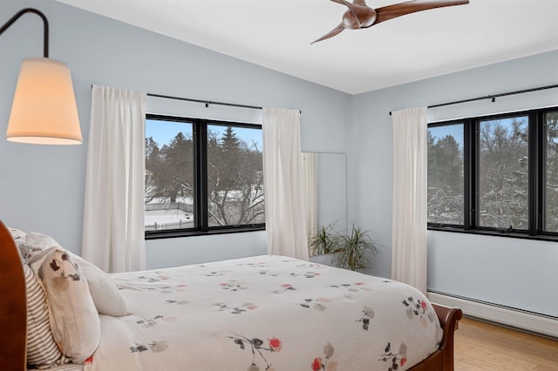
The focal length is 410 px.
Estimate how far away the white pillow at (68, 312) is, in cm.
136.0
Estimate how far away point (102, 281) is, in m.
1.740
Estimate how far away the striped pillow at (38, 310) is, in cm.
131.6
